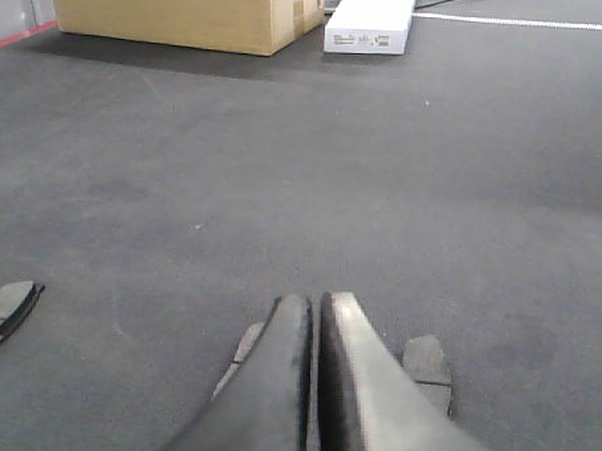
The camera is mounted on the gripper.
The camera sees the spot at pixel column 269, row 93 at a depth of 965 millimetres.
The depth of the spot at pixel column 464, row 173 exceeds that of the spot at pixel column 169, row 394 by 266 millimetres.
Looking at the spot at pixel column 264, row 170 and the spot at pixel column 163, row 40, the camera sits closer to the spot at pixel column 264, row 170.
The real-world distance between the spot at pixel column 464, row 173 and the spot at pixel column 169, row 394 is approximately 420 millimetres.
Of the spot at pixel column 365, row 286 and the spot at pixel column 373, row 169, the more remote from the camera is the spot at pixel column 373, row 169.
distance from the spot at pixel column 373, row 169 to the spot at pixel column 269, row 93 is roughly 287 millimetres
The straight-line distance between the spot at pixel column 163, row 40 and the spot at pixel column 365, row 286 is 798 millimetres.
